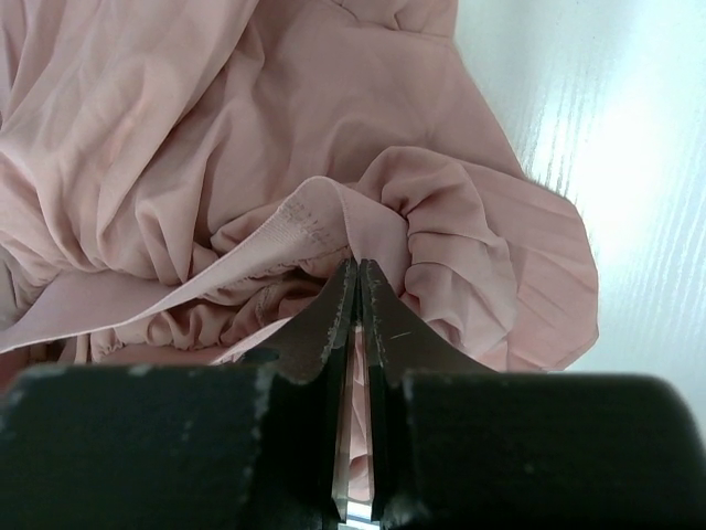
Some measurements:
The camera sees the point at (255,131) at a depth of 19.3cm.
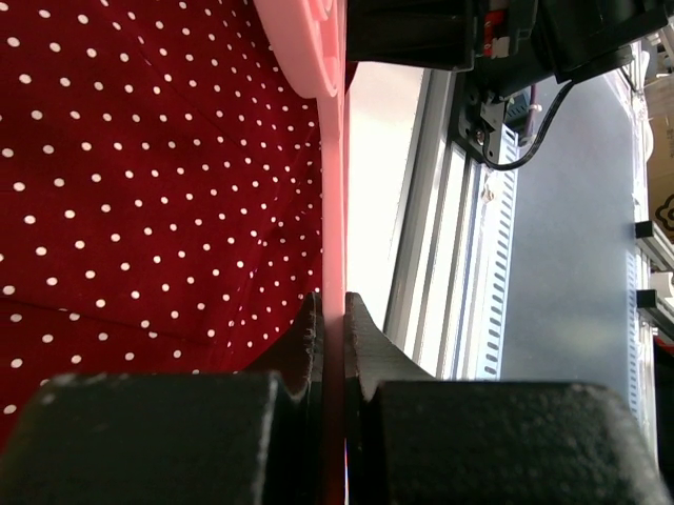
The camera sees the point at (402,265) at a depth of 32.2cm.
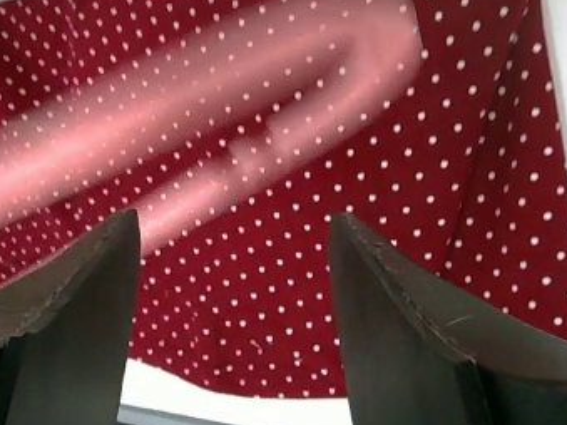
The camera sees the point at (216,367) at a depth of 41.7cm.
